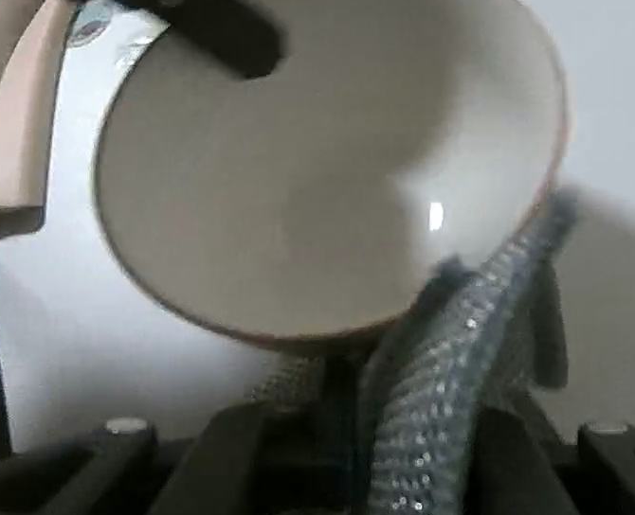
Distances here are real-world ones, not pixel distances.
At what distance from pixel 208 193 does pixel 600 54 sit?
0.148 m

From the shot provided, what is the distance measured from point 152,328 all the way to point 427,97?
0.371 ft

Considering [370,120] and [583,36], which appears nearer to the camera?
[370,120]

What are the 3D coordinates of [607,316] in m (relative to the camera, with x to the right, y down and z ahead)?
(0.082, 0.018, 0.188)

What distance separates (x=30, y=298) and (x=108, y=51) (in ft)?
0.387

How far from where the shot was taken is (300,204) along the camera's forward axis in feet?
0.608

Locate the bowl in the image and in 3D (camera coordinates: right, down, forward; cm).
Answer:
[328,162], at (0.3, -2.5, 18.8)

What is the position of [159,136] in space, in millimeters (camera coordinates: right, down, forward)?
(-42, -31, 180)

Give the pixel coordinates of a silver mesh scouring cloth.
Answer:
[442,389]

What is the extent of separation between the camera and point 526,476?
0.246 feet

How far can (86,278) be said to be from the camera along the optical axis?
23.8cm

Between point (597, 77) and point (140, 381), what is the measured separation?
18.3 cm

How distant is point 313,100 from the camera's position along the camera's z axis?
0.185 m

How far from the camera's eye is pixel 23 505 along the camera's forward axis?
0.230ft

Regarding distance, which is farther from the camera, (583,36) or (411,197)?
(583,36)

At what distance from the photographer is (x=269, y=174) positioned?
186 millimetres

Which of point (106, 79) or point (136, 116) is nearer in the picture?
point (136, 116)

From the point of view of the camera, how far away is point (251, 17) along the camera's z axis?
170 mm

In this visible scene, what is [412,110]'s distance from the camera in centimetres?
18.3
